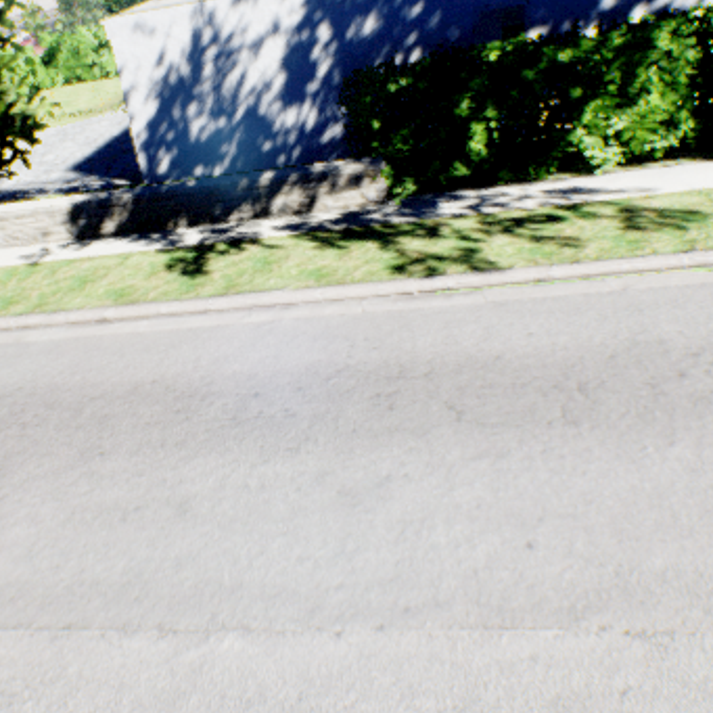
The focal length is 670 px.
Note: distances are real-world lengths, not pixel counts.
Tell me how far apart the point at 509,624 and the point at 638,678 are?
2.12ft

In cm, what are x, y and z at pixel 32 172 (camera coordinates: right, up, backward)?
(-867, 489, -1627)

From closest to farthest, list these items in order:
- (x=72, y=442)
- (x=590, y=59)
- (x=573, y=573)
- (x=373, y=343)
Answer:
(x=573, y=573) < (x=72, y=442) < (x=373, y=343) < (x=590, y=59)

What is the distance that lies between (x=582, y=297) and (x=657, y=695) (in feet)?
14.3

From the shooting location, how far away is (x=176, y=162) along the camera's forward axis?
532 inches

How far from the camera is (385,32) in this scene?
40.4 feet

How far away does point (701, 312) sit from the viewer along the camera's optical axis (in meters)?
7.08

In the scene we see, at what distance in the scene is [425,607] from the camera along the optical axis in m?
4.42

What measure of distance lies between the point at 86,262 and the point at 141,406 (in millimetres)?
4301

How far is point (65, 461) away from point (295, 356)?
246 centimetres

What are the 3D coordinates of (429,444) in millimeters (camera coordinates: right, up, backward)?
(533, -647, -5682)

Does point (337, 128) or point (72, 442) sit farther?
point (337, 128)

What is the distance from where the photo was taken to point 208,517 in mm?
5141

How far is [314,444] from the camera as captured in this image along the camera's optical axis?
5782 mm

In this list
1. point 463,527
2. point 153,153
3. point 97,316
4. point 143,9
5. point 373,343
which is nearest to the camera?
point 463,527

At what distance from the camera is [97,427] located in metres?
6.21

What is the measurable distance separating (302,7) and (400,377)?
350 inches

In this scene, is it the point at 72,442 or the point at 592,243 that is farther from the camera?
the point at 592,243

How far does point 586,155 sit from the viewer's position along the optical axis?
10385 millimetres

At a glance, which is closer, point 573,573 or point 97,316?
point 573,573

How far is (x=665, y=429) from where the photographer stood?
18.5 ft

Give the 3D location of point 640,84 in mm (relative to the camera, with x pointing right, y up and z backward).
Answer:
(4102, 4046, -10086)

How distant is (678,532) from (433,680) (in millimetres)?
1881
